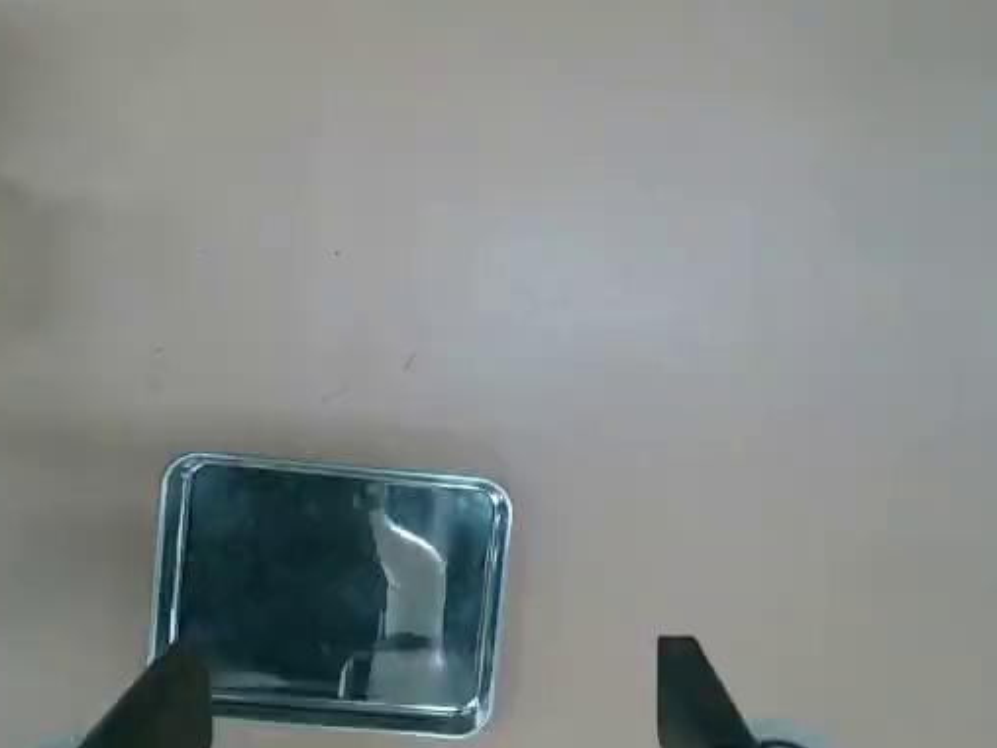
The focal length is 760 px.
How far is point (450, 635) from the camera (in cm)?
59.1
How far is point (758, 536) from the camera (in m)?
0.605
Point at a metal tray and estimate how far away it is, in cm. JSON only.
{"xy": [332, 587], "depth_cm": 58.5}
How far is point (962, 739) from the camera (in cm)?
61.6
